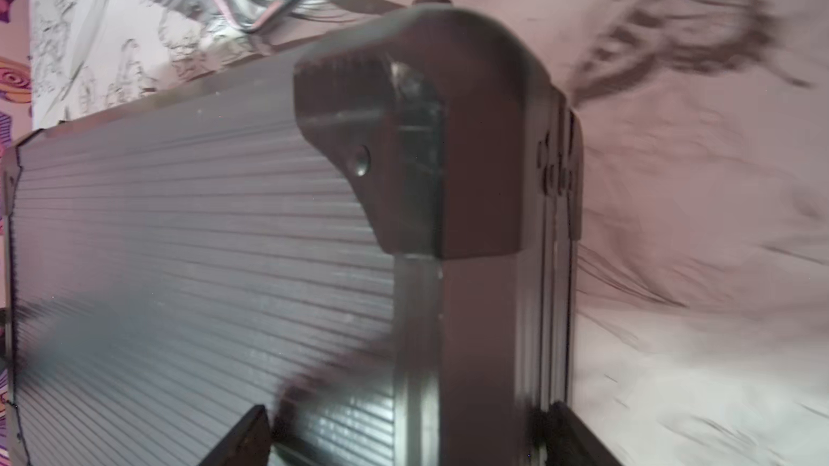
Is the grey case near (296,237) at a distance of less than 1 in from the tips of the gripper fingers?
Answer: No
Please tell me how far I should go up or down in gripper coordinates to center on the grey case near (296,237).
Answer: Up: 1.7 in
